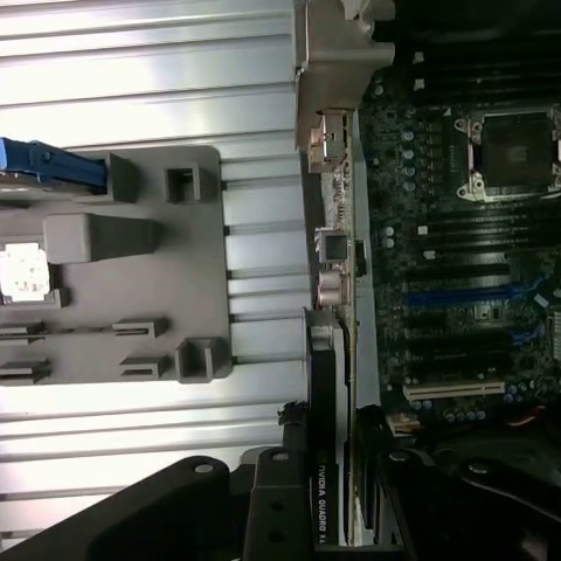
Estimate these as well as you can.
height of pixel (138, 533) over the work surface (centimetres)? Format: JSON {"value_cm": 33.6}
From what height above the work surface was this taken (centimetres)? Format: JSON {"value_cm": 41.3}
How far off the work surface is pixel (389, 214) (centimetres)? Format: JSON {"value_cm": 1.6}
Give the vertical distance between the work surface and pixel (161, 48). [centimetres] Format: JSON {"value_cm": 0.0}
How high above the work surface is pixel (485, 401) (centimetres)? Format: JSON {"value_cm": 1.8}
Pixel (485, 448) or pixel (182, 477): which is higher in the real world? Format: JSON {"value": "pixel (182, 477)"}
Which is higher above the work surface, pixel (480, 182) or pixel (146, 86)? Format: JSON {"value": "pixel (480, 182)"}
